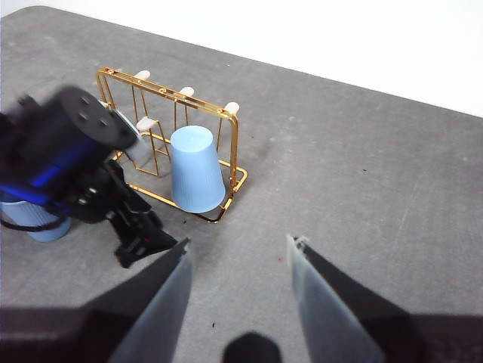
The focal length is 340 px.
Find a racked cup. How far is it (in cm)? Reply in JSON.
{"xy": [197, 170], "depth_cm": 44.5}
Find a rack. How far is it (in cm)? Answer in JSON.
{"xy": [121, 76], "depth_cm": 50.9}
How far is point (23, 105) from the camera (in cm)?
27.5
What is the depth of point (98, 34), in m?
0.876
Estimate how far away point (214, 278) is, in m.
0.472
